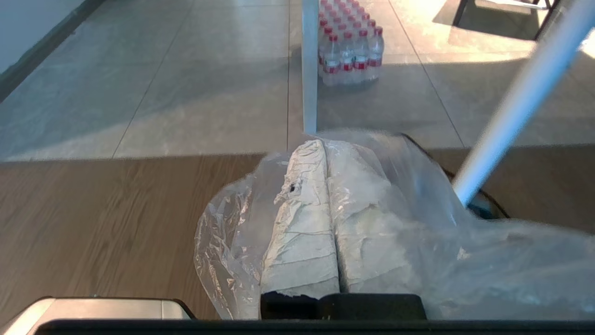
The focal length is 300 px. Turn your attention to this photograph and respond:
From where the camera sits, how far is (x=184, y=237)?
0.83 meters

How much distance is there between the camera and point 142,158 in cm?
101.6

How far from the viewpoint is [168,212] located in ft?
2.88

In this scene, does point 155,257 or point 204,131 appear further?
point 204,131

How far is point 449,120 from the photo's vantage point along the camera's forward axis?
1111 mm

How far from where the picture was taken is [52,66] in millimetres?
1408

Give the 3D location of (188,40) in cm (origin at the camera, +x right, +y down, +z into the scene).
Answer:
(-56.6, -66.5, 154.0)

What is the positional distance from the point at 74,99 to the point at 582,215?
1862mm

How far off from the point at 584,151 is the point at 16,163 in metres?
1.96

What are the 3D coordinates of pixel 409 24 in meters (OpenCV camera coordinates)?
(0.610, -0.786, 1.609)

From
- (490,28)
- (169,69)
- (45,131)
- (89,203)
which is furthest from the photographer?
(490,28)

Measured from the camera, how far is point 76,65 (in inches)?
55.75

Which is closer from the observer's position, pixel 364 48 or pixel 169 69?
pixel 364 48

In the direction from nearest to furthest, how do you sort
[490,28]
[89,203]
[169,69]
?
[89,203]
[169,69]
[490,28]

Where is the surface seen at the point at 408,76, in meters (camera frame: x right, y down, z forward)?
(0.483, -0.403, 1.295)

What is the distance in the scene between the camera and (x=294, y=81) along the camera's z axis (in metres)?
1.28

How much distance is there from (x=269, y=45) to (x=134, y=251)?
3.677 ft

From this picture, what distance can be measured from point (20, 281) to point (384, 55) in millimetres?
1541

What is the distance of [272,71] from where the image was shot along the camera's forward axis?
1.34 metres

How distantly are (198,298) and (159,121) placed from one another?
2.334 ft

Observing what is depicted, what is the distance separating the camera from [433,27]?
1.58m

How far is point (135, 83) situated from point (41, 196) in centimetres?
60.0

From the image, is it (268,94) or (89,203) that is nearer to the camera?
(89,203)
